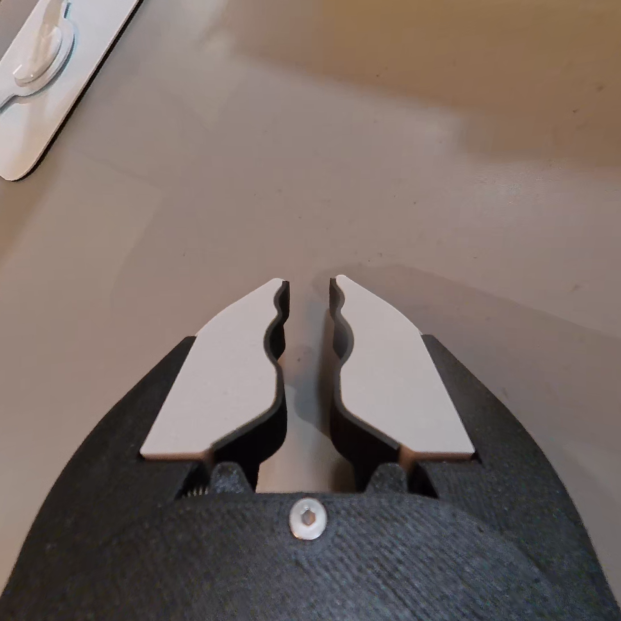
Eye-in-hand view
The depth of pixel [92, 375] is 197 mm.
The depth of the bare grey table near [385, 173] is 157 mm.
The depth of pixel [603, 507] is 105 mm.
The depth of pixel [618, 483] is 104 mm.
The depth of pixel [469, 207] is 139 mm.
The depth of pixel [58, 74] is 284 mm.
